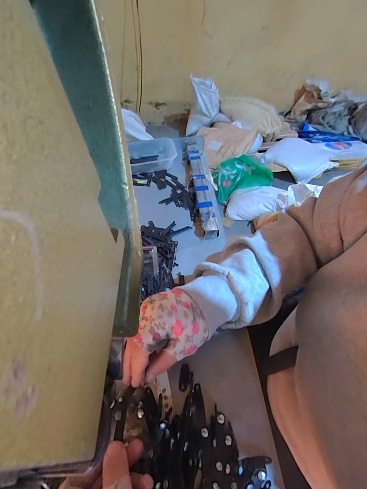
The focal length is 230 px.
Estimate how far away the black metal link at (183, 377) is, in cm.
29.1
